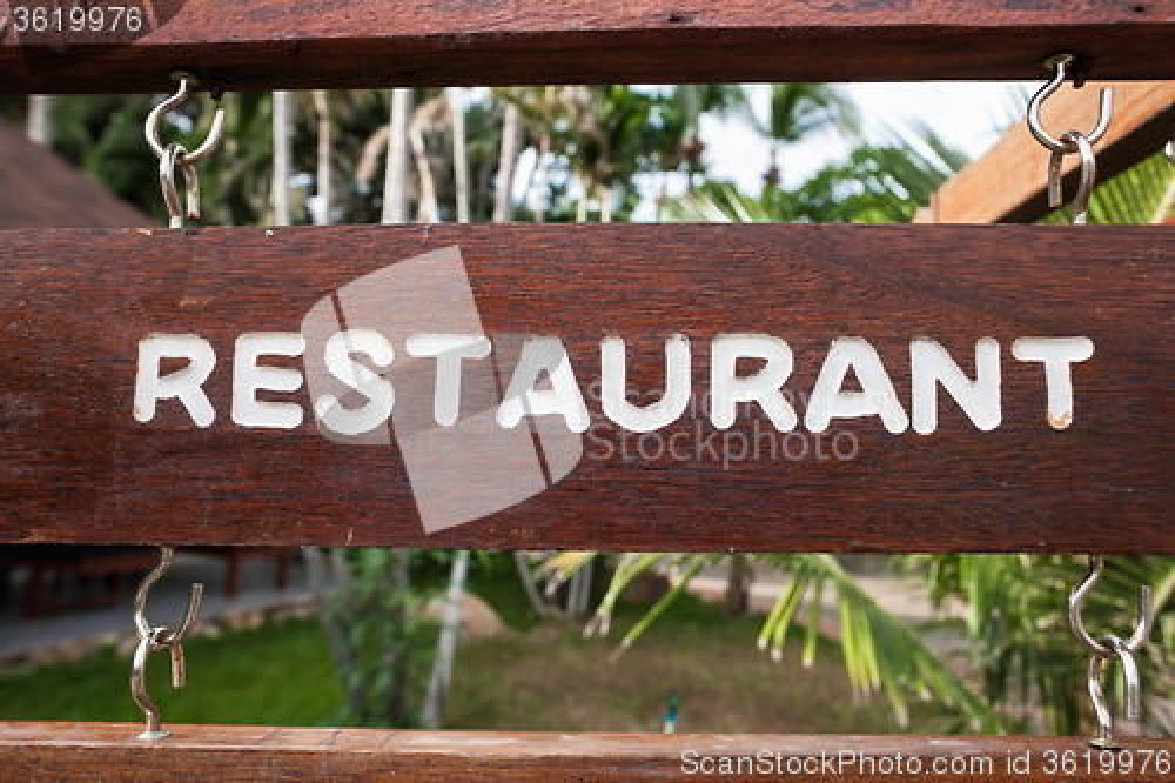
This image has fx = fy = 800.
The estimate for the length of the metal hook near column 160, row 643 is 9.4 cm.
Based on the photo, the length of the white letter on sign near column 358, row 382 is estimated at 5.1 cm.
